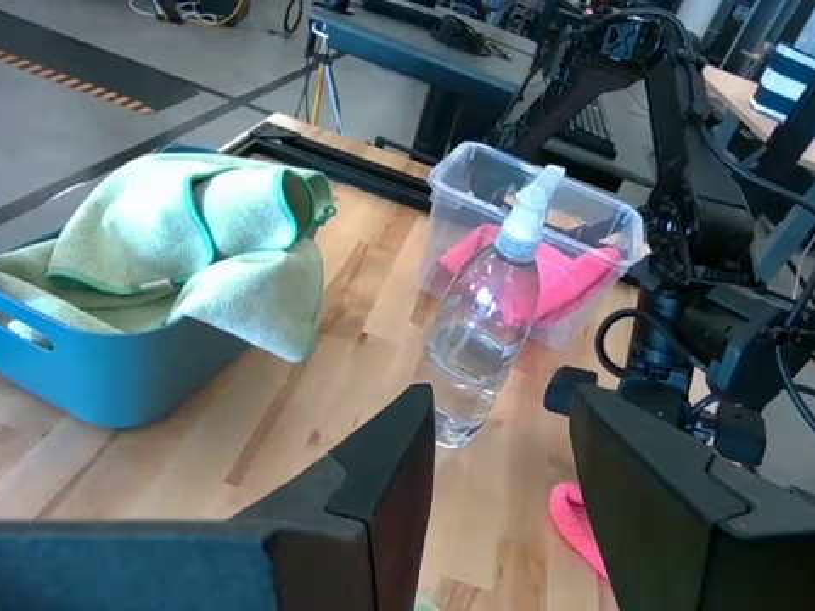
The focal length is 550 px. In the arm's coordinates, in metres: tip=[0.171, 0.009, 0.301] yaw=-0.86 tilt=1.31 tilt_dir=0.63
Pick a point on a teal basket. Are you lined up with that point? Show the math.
Teal basket: at (24, 347)
Going straight down, the gripper lands: below the image
Offset right in the image ≈ -0.248 m
Offset up in the image ≈ 0.212 m
Image right, in the arm's axes = (cos(yaw), sin(yaw)) = (cos(-0.86), sin(-0.86)) = (0.652, -0.758)
Image up, in the arm's axes = (-sin(yaw), cos(yaw)) = (0.758, 0.652)
Move = offset right · image right + offset up · image up = -0.248 · (0.652, -0.758) + 0.212 · (0.758, 0.652) = (-0.001, 0.326) m
New position = tip + move = (0.171, 0.009) + (-0.001, 0.326) = (0.170, 0.335) m
Distance to move = √((-0.001)² + 0.326²) = 0.326 m
Lined up (within 0.02 m)? 0.326 ≥ 0.02, so no
